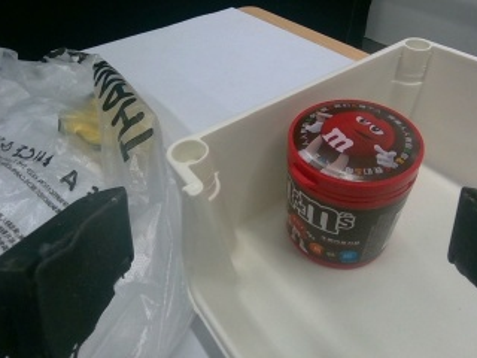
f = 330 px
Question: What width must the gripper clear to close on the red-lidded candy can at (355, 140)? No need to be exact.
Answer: Approximately 0.06 m.

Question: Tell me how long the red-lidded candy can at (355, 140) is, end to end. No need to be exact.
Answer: Approximately 0.09 m.

